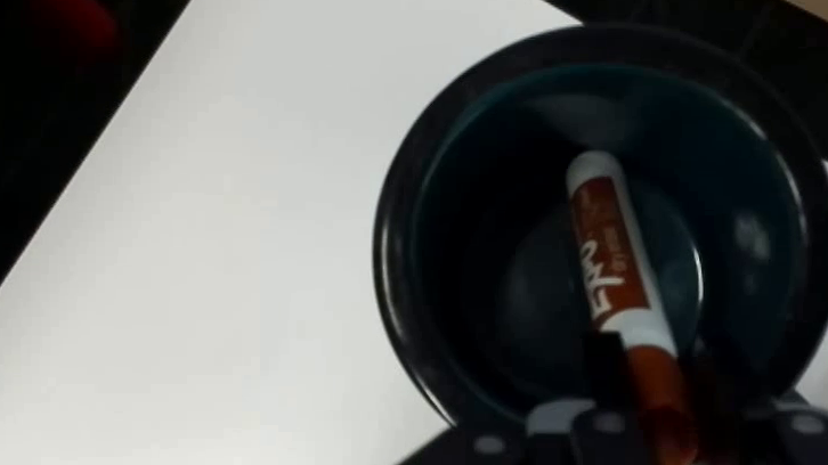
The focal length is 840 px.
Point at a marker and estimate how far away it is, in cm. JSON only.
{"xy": [608, 241], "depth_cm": 20.5}
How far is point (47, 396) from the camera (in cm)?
27.5
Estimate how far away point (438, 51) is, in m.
0.28
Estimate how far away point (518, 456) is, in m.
0.12
